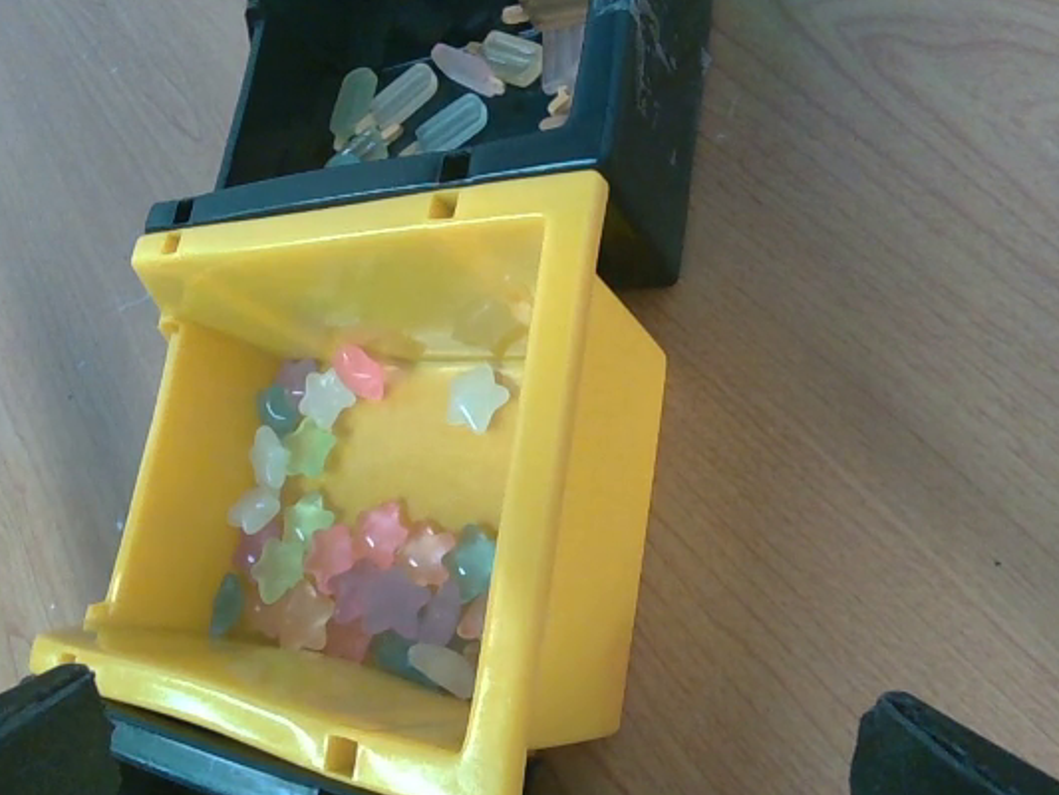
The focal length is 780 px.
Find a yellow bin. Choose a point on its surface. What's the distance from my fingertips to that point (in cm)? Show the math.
Where the fingertips would meet: pixel (488, 725), depth ≈ 9.5 cm
Yellow bin: pixel (450, 281), depth ≈ 18.8 cm
Forward = object depth - fingertip depth = 18.8 - 9.5 = 9.3 cm
Right of the fingertips ≈ -0.8 cm
Down from the fingertips ≈ -7.4 cm
Total distance = √(forward² + right² + down²) = √(9.3² + (-0.8)² + (-7.4)²) = 11.9 cm
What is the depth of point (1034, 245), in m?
0.18
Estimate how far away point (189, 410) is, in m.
0.25
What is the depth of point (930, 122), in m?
0.20
